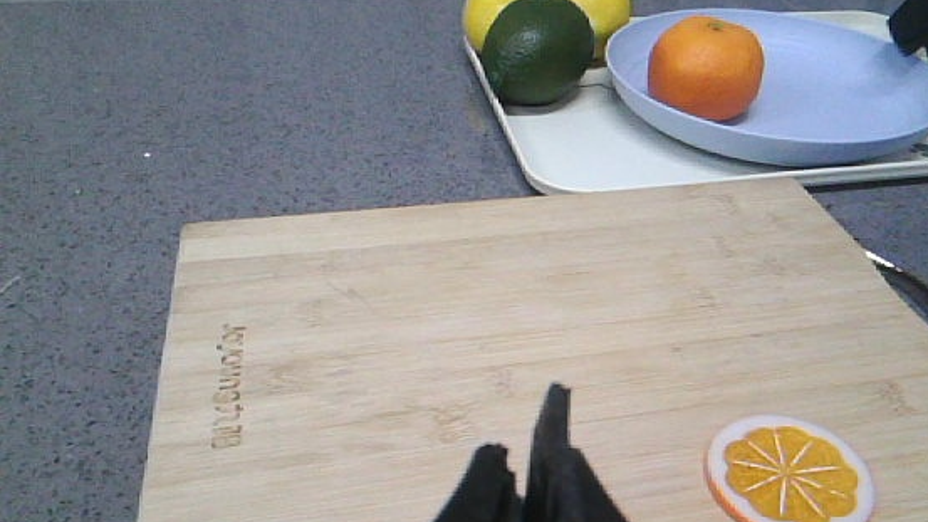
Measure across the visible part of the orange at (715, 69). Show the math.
Actual span: about 7.1 cm
Edges: (653, 50), (761, 83)
Span in the image = sqrt((761 - 653)^2 + (83 - 50)^2) = 113 px
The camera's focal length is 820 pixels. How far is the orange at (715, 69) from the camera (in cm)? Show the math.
Distance = focal length * actual span / span in the image = 820 * 7.1 / 113 = 51.5 cm
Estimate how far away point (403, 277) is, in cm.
37.7
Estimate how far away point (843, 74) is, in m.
0.622
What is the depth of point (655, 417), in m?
0.317
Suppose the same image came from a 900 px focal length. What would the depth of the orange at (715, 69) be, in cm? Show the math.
Distance = focal length * actual span / span in the image = 900 * 7.1 / 113 = 56.5 cm
